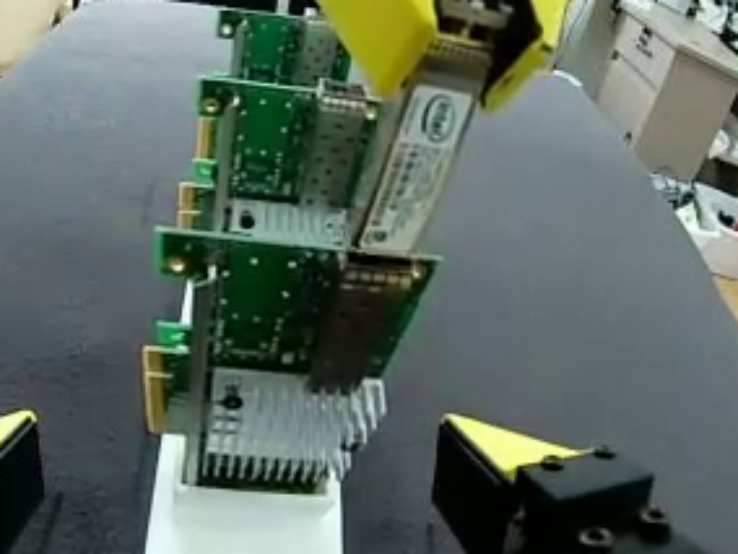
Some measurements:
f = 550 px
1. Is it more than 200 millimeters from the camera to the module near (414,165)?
no
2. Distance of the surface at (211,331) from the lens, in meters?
0.132 meters
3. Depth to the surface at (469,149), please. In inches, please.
19.4 inches
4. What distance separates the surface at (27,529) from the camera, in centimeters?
17.5 centimeters
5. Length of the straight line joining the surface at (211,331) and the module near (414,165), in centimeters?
6.6 centimeters
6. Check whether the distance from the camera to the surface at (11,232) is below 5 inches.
no
